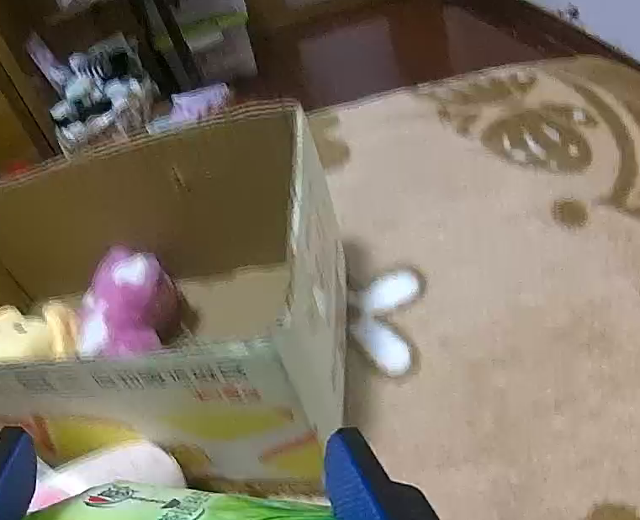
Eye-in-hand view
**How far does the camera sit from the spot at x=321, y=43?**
That's 173.9cm.

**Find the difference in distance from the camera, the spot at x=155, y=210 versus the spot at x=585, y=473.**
9.2cm.

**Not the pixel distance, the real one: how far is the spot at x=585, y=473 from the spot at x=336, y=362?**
Estimated: 12.9cm.

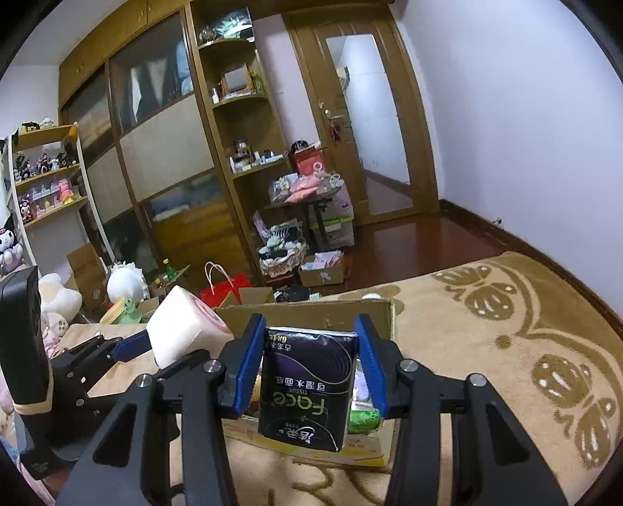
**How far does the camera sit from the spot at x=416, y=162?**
That's 173.6cm.

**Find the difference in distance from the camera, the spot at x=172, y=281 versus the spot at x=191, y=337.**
97.0cm.

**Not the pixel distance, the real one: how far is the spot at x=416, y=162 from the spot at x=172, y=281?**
Estimated: 195.1cm.

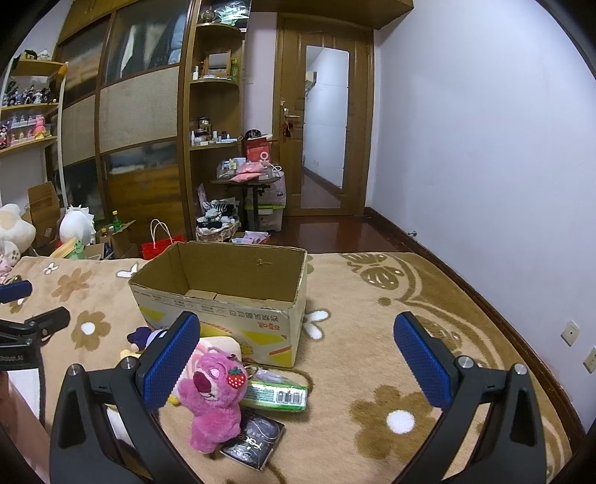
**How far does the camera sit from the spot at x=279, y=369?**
That's 27.8cm.

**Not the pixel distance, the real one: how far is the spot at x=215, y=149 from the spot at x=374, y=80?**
Estimated: 158.2cm.

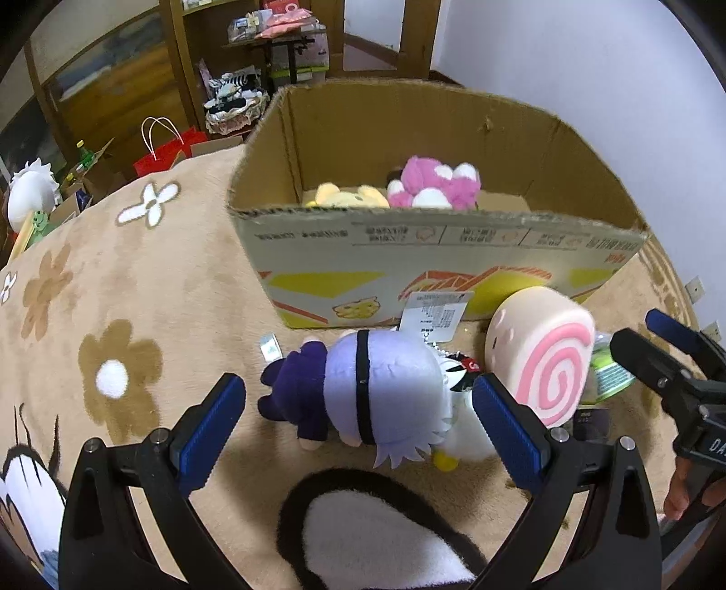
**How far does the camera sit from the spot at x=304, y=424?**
That's 13.5cm.

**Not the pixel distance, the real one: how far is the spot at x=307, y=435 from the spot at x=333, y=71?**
Estimated: 196.2cm.

